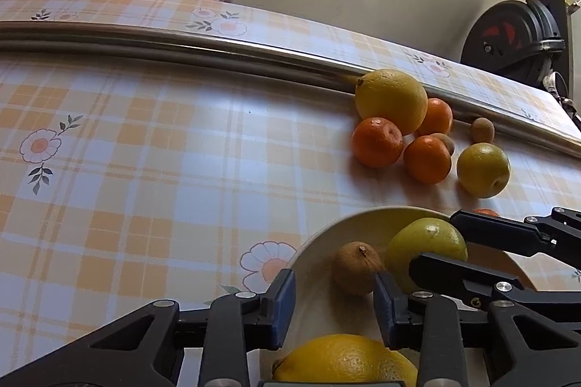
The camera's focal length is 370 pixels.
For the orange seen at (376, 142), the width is 3.8 centimeters.
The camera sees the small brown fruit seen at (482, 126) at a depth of 35.3 centimeters.
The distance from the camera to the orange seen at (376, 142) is 26.4 centimeters.
